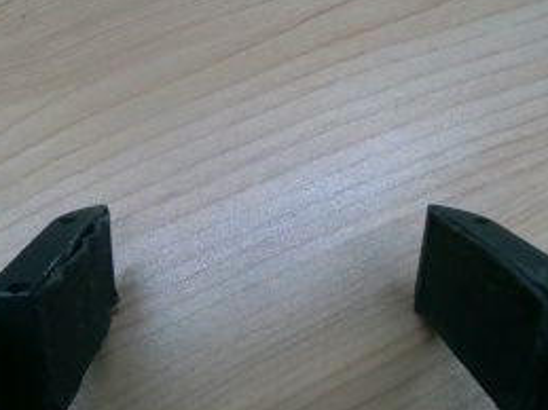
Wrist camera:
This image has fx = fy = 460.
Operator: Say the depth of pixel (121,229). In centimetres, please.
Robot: I'd estimate 11.0 centimetres.
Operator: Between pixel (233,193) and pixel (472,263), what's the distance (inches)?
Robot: It comes to 2.3 inches.
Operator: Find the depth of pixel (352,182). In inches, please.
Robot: The camera is 4.8 inches from pixel (352,182).
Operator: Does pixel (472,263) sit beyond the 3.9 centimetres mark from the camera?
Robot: Yes.
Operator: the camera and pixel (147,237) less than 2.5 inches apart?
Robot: No.
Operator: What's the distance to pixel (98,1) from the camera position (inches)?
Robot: It's about 6.0 inches away.
